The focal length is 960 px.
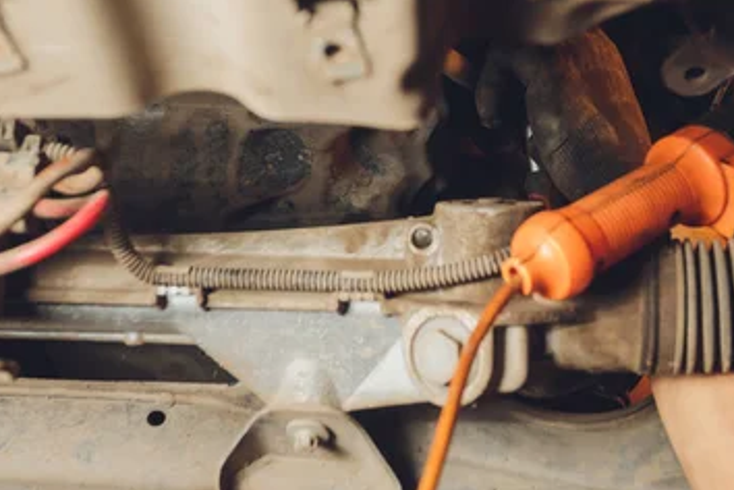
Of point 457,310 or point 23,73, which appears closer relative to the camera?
point 23,73

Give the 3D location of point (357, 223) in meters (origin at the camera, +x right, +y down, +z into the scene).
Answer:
(-0.01, -0.02, 0.92)

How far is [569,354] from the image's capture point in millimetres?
752

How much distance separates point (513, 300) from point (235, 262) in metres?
0.25

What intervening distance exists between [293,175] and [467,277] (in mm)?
266

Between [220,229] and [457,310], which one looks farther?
[220,229]

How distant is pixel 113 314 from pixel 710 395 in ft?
1.66

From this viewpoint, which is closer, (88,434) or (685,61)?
(685,61)

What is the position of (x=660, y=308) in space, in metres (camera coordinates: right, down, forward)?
(0.22, 0.05, 0.72)

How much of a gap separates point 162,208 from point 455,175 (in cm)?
30

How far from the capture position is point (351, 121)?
603mm

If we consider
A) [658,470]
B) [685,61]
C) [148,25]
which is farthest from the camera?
[658,470]

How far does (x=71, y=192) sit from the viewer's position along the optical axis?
77 cm

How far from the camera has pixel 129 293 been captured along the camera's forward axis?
0.84 meters

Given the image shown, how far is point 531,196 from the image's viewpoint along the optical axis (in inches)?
39.4

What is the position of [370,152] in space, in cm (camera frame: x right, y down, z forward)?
(0, -9, 94)

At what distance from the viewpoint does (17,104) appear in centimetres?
63

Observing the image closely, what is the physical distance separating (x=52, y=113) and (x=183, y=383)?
0.40 m

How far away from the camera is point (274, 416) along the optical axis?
826mm

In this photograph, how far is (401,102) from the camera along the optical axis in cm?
58

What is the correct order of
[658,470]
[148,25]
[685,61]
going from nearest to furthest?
[148,25] → [685,61] → [658,470]

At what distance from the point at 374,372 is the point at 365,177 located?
221mm

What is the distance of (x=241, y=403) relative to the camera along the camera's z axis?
909 millimetres
